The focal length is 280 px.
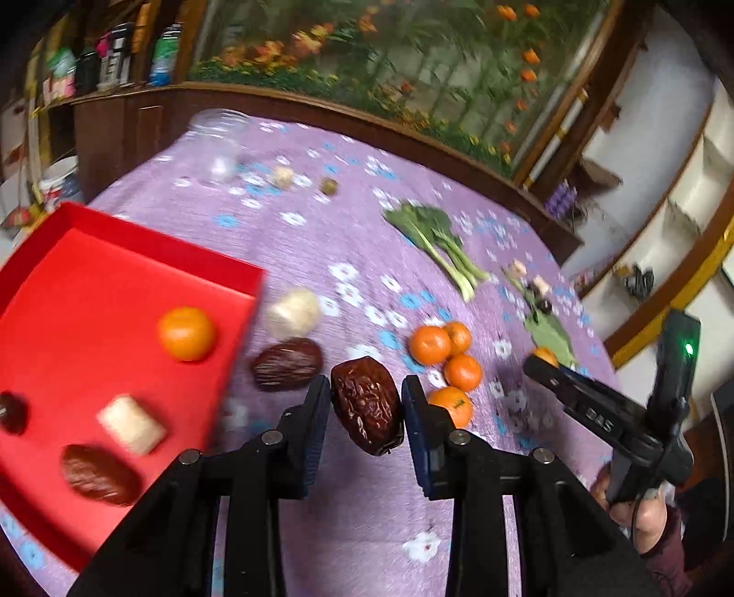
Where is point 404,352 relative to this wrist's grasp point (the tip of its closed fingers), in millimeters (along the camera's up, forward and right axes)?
(-2, 108, 33)

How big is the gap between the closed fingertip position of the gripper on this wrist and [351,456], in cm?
6.9

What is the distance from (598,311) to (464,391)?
1.491 metres

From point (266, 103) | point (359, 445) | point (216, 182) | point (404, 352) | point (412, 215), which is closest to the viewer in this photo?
point (359, 445)

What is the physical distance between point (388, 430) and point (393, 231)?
0.981 feet

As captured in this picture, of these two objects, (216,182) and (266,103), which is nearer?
(216,182)

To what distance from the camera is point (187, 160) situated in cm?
30.2

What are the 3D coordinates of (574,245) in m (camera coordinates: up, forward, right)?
(0.401, 1.376, 1.301)

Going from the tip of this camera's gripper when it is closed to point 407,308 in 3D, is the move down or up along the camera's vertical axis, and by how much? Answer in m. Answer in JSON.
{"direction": "up", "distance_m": 0.036}

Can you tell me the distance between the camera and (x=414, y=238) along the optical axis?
0.356 m

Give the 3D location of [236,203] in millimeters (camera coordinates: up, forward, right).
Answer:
(122, 284, -148)

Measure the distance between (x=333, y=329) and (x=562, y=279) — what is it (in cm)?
58.0

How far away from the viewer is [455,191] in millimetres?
595

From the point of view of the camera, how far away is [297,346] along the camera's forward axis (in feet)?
0.574

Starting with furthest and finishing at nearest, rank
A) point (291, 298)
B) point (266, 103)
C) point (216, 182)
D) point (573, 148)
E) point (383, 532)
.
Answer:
point (573, 148)
point (266, 103)
point (216, 182)
point (291, 298)
point (383, 532)

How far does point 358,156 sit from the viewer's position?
1.661 ft

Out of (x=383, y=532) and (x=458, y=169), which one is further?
(x=458, y=169)

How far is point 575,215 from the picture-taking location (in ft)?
4.273

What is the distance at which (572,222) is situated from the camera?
1.345 metres

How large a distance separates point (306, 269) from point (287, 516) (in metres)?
0.205

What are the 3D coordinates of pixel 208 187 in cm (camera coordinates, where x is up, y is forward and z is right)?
(15.1, 28.6, -19.4)

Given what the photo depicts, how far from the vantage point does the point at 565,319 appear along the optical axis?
423mm

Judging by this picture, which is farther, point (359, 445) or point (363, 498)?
point (363, 498)

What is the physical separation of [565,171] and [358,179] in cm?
147.3

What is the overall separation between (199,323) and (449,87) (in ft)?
4.682

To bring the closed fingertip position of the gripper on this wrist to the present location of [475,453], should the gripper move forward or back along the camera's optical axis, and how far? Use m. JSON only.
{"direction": "back", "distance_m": 0.062}

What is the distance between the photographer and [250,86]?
854 mm
